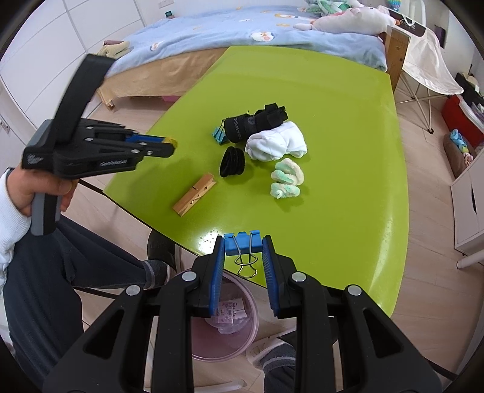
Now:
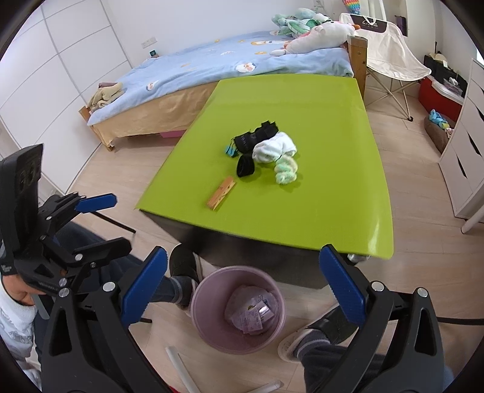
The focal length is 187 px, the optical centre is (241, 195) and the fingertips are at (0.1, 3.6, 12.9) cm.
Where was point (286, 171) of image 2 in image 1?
[286, 183]
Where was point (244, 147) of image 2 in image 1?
[235, 134]
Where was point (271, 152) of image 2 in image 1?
[270, 150]
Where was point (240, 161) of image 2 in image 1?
[226, 155]
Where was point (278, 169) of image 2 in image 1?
[276, 177]
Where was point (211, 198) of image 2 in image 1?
[180, 201]
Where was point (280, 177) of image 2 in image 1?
[277, 191]
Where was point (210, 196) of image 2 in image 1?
[180, 197]
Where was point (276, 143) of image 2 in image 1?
[280, 138]
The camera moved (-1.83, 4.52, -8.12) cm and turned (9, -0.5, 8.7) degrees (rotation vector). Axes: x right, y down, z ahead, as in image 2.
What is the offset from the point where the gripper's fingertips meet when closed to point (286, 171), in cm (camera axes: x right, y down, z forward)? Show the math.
Same point in image 1: (286, 183)
Lens distortion: small
With the camera's turn undone = (286, 183) rotated by (-9, 0.5, -8.7) degrees = (288, 206)
Parallax in y = 206 − 171 = 35 px
Pixels from centre = 206 − 195 = 11 px
Depth = (focal length × move down − pixels from centre × move ahead) ÷ parallax = (187 × 4.52 − 11 × (-8.12)) ÷ 35 = (845.24 − (-89.32)) ÷ 35 = 934.56 ÷ 35 = 26.7 cm
Right of the camera ≈ 6.5 cm
Down from the camera ≈ -3.6 cm
Offset = (right, down, depth) − fingertips = (6.5, -3.6, 26.7) − (0.1, 3.6, 12.9) = (6.4, -7.2, 13.8) cm
Would closing now pinch that exact spot? no
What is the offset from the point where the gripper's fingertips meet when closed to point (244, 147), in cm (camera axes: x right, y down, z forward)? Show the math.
Same point in image 1: (235, 134)
Lens distortion: small
With the camera's turn undone = (235, 134) rotated by (-9, 0.5, -8.7) degrees = (230, 166)
Parallax in y = 166 − 147 = 19 px
Pixels from centre = 166 − 195 = -29 px
Depth = (focal length × move down − pixels from centre × move ahead) ÷ parallax = (187 × 4.52 − (-29) × (-8.12)) ÷ 19 = (845.24 − 235.48) ÷ 19 = 609.76 ÷ 19 = 32.1 cm
Right of the camera ≈ 0.4 cm
Down from the camera ≈ -8.6 cm
Offset = (right, down, depth) − fingertips = (0.4, -8.6, 32.1) − (0.1, 3.6, 12.9) = (0.3, -12.2, 19.2) cm
Would closing now pinch that exact spot? no
